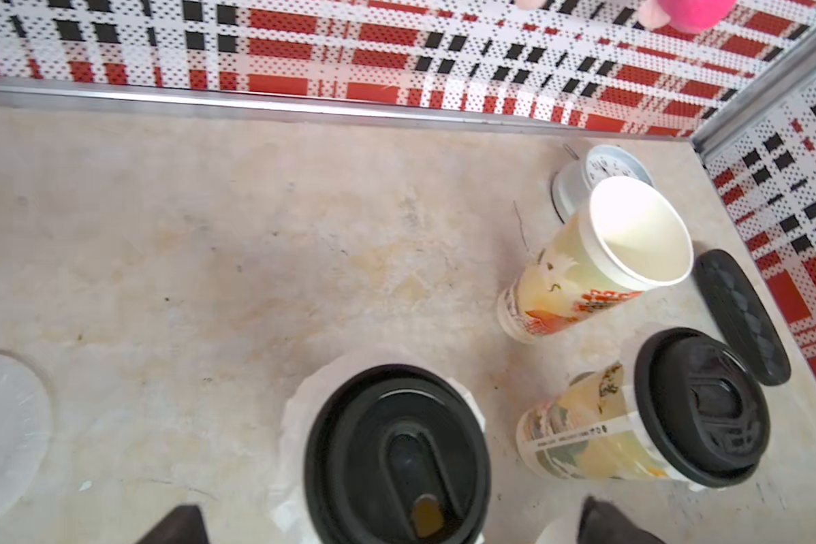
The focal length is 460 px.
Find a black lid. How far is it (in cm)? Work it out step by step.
Pixel: (399, 486)
Edges: (304, 476), (489, 476)
Size in pixels = 489 - 304 = 185 px
Real size ~ 8.2 cm
Depth = focal length * real size / size in pixels = 460 * 8.2 / 185 = 20.4 cm
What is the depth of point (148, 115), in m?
0.458
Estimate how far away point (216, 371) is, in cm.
37.4
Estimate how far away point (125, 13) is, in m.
0.431
